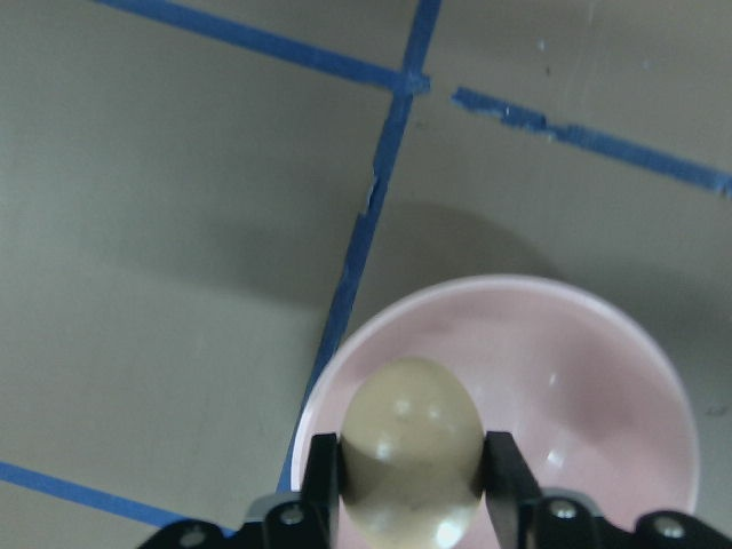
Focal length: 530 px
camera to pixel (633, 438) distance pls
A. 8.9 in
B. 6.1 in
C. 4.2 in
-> A. 8.9 in
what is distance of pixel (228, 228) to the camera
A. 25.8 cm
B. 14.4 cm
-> A. 25.8 cm
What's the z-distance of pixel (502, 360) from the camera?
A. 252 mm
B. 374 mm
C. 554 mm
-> A. 252 mm
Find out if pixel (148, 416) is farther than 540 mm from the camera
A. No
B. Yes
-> A. No
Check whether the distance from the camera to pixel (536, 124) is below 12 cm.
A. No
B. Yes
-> A. No
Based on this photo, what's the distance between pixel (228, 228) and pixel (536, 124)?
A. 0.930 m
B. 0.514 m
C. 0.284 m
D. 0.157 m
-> D. 0.157 m
